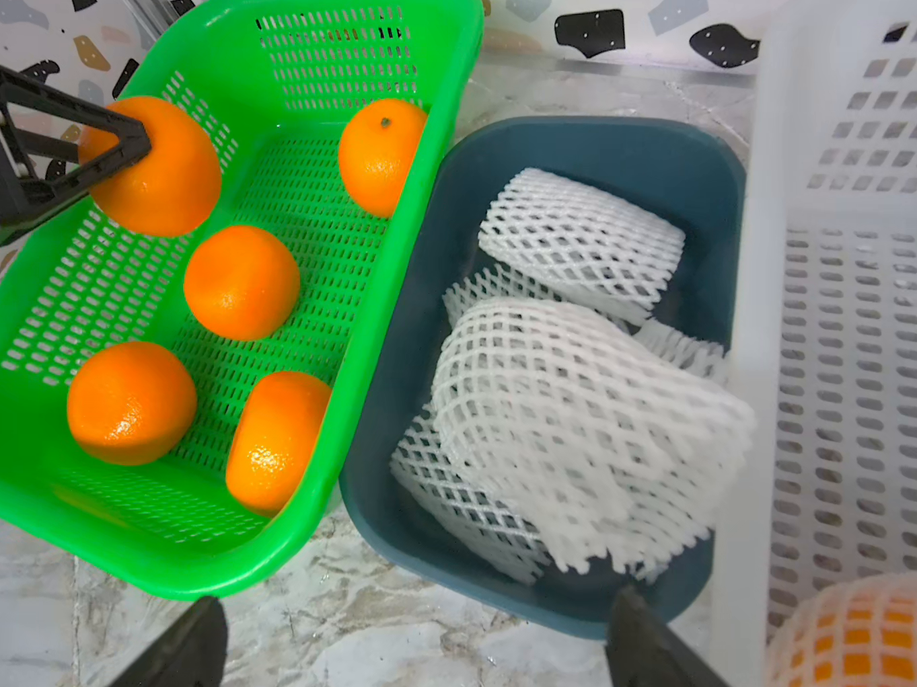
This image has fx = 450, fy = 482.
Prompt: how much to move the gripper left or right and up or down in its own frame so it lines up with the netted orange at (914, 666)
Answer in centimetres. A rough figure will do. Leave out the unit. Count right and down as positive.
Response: 15, 5

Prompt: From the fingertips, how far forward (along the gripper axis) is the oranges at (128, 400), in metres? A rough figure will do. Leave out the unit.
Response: 0.17

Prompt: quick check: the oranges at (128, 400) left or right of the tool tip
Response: left

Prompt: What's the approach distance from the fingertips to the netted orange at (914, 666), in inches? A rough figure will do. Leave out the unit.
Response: 1

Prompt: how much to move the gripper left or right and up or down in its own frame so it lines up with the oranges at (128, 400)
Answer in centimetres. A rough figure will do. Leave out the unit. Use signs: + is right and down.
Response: -18, 6

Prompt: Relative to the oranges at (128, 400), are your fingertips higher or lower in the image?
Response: lower

